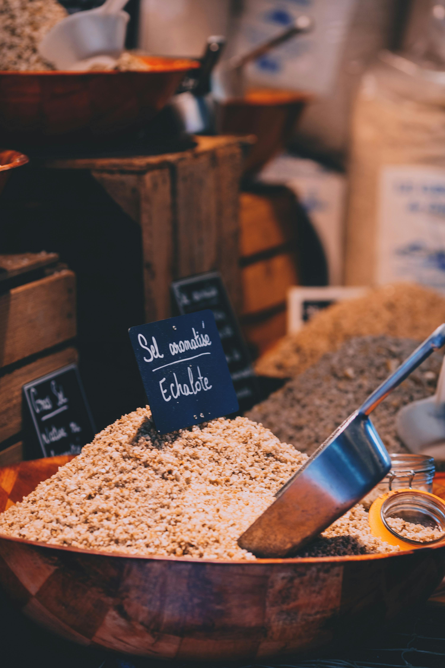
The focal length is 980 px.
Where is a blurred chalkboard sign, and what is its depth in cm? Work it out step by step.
Location: (226, 327)
Edges: (193, 276), (257, 401)
Apparent span = √((257 − 193)² + (401 − 276)²) = 140 px
Physical span ≈ 22.5 cm
Distance from the camera = focal length × physical span / apparent span = 980 × 22.5 / 140 = 157.5 cm
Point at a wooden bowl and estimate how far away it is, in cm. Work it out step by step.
Location: (262, 122)
Edges: (228, 133), (307, 93)
Apparent span = √((307 − 228)² + (133 − 93)²) = 89 px
Physical span ≈ 18.1 cm
Distance from the camera = focal length × physical span / apparent span = 980 × 18.1 / 89 = 199.3 cm
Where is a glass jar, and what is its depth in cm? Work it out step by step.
Location: (404, 475)
Edges: (361, 501), (433, 461)
Apparent span = √((433 − 361)² + (501 − 461)²) = 82 px
Physical span ≈ 10.1 cm
Distance from the camera = focal length × physical span / apparent span = 980 × 10.1 / 82 = 120.7 cm
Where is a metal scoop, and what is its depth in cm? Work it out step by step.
Location: (238, 63)
Edges: (214, 91), (309, 17)
Apparent span = √((309 − 214)² + (91 − 17)²) = 120 px
Physical span ≈ 23.5 cm
Distance from the camera = focal length × physical span / apparent span = 980 × 23.5 / 120 = 191.9 cm
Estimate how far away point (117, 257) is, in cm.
147.7
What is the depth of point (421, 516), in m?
1.133
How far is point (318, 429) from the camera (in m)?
1.447
